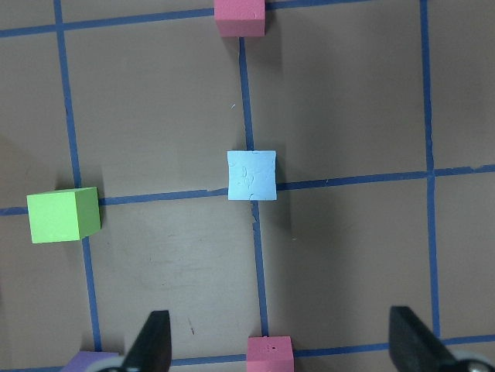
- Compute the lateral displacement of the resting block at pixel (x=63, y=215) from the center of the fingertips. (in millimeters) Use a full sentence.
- To be in line with the resting block at pixel (x=63, y=215), the fingertips should slide 242 millimeters left.
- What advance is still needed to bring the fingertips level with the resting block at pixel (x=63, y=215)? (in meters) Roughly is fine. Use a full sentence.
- The forward offset of the resting block at pixel (x=63, y=215) from the gripper's fingertips along the tool axis is 0.28 meters.
